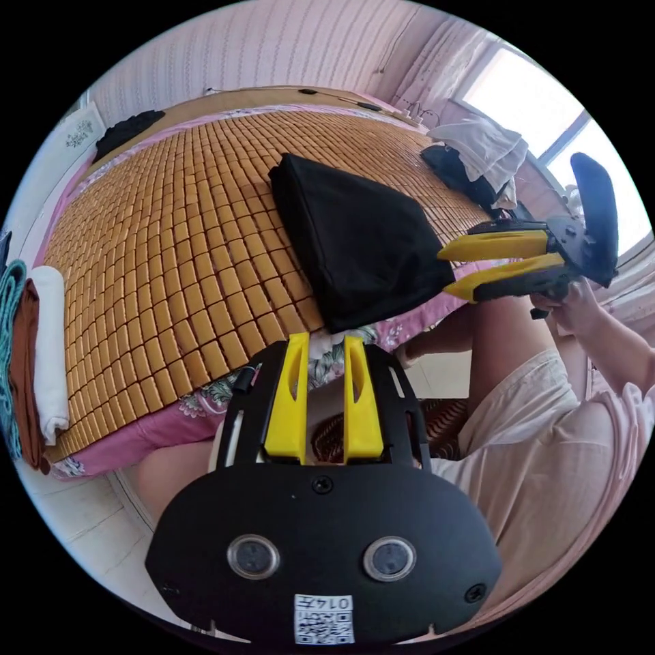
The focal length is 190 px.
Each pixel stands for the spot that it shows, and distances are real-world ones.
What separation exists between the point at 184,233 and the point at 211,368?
0.234 m

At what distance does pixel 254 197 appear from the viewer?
28.6 centimetres

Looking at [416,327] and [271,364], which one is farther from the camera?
[416,327]

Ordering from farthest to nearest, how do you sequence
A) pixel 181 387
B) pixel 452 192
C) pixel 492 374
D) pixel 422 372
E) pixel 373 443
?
pixel 422 372
pixel 452 192
pixel 492 374
pixel 181 387
pixel 373 443

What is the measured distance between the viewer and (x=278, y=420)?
69 mm

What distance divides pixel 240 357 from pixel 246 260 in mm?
142

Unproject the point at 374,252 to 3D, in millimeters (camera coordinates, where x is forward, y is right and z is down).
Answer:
(291, 69, -130)

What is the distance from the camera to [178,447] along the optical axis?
18.9cm

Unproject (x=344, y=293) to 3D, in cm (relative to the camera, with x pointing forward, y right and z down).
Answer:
(25.3, 1.6, -5.3)

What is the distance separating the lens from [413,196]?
1.363ft

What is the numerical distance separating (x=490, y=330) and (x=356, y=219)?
1.263 feet

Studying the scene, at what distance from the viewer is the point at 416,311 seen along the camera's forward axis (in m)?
0.325

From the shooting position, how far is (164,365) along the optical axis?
0.630 feet

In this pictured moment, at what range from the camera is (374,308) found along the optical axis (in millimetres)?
274

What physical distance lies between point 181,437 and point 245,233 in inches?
12.74

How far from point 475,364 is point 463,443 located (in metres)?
0.191

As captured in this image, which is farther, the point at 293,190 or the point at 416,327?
the point at 416,327

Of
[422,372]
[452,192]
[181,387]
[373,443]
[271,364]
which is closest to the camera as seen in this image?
[373,443]

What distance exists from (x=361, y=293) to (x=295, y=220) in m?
0.161

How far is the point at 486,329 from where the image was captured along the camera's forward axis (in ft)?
1.224

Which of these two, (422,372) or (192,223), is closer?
(192,223)

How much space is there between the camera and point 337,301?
25.1 centimetres

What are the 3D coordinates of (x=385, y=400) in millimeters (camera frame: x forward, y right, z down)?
(79, 23, 29)
